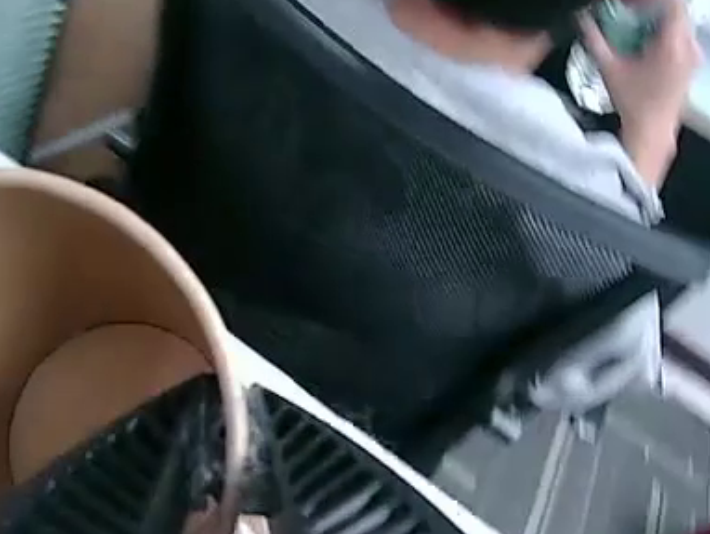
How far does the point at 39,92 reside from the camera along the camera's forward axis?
1.273 m

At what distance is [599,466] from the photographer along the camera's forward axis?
192.9 centimetres

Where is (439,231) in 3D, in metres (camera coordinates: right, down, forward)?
(0.064, -0.027, 0.641)

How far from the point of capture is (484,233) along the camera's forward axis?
24.66 inches

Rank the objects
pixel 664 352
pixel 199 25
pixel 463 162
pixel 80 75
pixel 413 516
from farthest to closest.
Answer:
pixel 664 352
pixel 80 75
pixel 199 25
pixel 463 162
pixel 413 516

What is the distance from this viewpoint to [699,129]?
5.090 feet

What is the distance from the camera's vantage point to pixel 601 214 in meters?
0.531

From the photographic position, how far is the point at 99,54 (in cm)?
134.0

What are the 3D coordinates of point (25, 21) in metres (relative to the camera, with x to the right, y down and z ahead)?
(-0.459, -0.342, 1.141)

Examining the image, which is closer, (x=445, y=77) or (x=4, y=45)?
(x=445, y=77)

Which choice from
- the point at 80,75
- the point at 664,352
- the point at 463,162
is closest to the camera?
the point at 463,162

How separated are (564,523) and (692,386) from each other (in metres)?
0.828

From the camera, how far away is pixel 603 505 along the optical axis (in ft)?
6.029

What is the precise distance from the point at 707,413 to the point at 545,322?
1.831 m

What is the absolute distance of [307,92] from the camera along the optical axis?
61.9cm

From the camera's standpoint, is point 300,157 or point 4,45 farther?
point 4,45

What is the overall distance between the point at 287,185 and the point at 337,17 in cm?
13.8

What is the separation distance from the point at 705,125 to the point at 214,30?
3.779ft

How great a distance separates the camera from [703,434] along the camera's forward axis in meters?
2.234

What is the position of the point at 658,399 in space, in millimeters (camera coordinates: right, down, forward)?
(784, 343, 2256)

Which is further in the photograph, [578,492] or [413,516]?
[578,492]

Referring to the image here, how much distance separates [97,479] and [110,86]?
56.00 inches

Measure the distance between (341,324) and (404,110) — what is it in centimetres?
26.4
